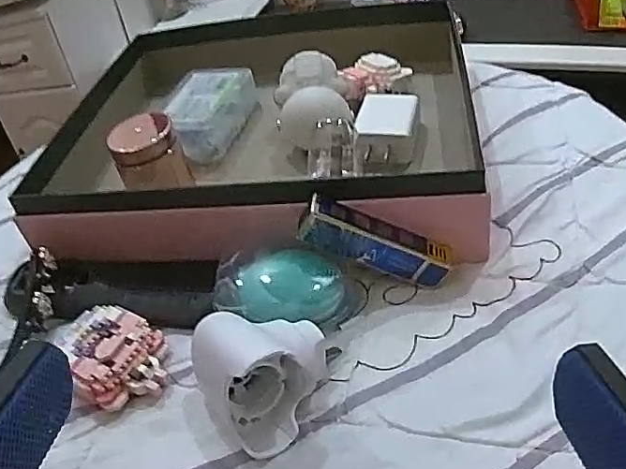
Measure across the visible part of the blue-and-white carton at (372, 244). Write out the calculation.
True size ~ 8.1 cm
Endpoints: (302, 217), (448, 274)
Apparent size = sqrt((448 - 302)**2 + (274 - 217)**2) = 157 px
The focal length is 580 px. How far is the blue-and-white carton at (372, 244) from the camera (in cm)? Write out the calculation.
Depth = focal length * true size / apparent size = 580 * 8.1 / 157 = 29.9 cm
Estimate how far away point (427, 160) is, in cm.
37.5
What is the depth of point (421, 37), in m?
0.467
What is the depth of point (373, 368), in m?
0.262
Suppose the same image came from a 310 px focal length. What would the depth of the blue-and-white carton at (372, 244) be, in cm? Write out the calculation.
Depth = focal length * true size / apparent size = 310 * 8.1 / 157 = 16.0 cm
